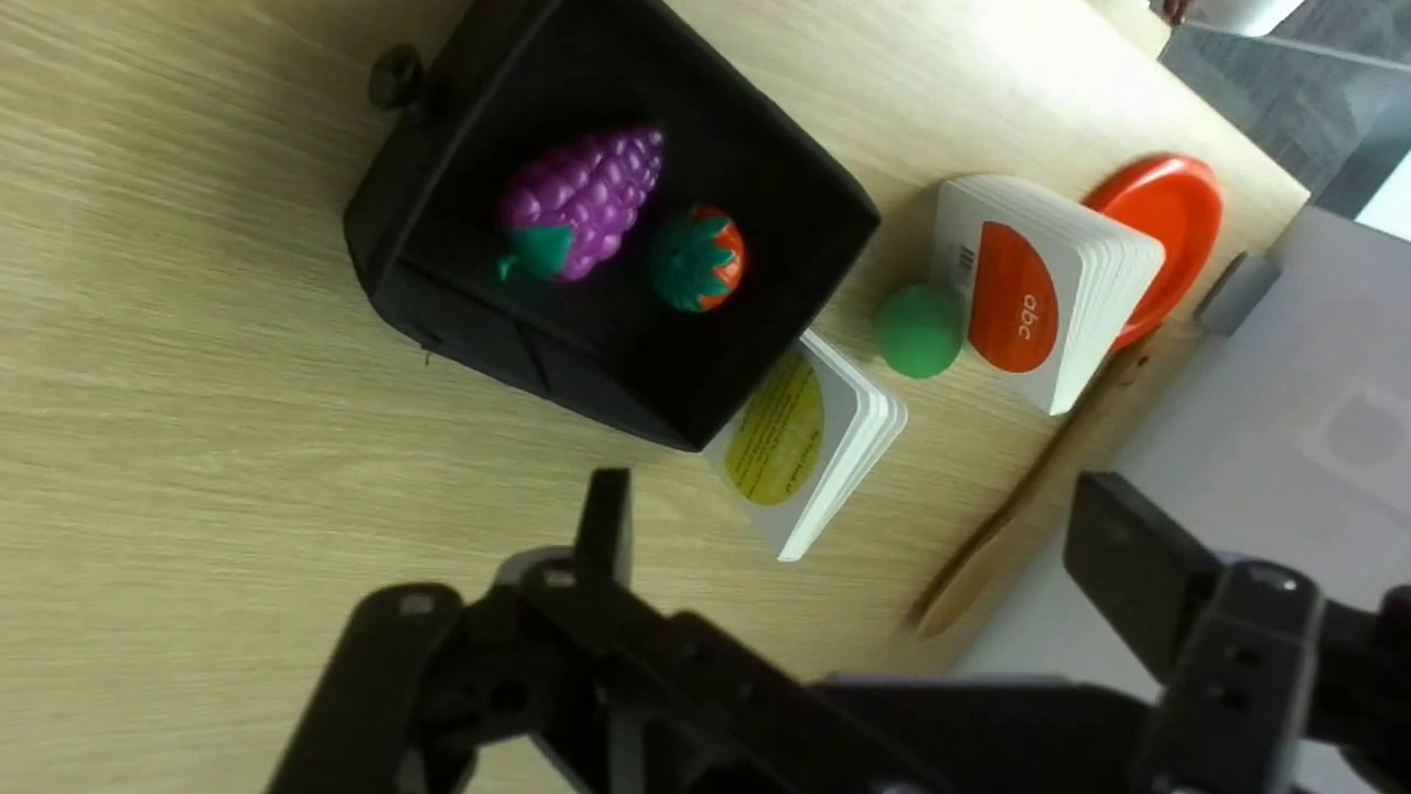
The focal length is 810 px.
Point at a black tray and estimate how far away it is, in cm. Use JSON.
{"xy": [556, 70], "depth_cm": 31.4}
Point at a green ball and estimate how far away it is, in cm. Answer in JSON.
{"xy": [918, 334], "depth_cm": 44.1}
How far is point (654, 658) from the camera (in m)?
0.090
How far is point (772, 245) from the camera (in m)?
0.390
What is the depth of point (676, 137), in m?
0.348
